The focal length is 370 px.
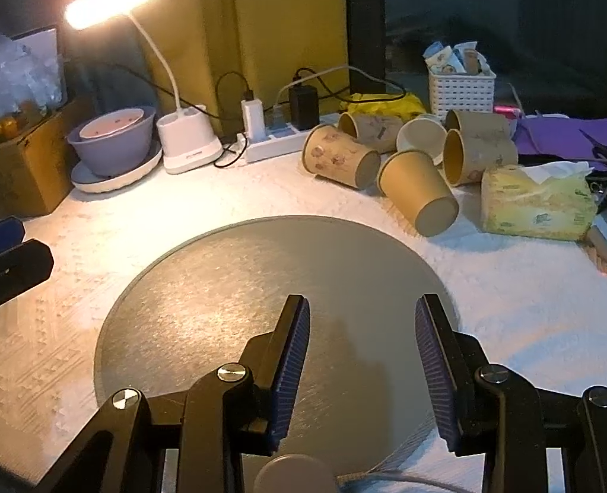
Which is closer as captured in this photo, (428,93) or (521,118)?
(521,118)

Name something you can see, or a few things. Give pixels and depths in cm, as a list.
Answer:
- white basket (462, 84): 46.4 cm
- plain brown cup (420, 199): 34.1 cm
- power strip (272, 147): 55.7 cm
- tissue pack (535, 203): 30.6 cm
- patterned cup (340, 164): 43.5 cm
- plate (121, 182): 51.9 cm

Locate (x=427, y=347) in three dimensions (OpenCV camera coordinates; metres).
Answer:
(0.037, 0.031, 0.104)

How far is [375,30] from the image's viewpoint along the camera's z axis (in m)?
0.55

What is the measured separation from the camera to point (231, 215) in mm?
448

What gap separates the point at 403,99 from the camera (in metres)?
0.53

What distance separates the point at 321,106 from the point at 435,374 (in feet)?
1.88

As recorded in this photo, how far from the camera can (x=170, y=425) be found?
73 mm

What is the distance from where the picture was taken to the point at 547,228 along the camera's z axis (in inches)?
12.16

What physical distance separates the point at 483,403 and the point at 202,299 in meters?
0.29

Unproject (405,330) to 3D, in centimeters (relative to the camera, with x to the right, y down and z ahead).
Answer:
(7.8, 6.7, 27.5)

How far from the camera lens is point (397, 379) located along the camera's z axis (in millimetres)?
243

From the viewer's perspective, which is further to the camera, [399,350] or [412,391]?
[399,350]

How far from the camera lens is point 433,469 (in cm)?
18.7

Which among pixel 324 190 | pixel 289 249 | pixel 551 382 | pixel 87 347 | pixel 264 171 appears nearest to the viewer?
pixel 551 382

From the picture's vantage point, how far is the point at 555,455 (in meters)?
0.17

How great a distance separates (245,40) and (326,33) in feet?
0.43

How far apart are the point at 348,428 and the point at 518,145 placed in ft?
1.46
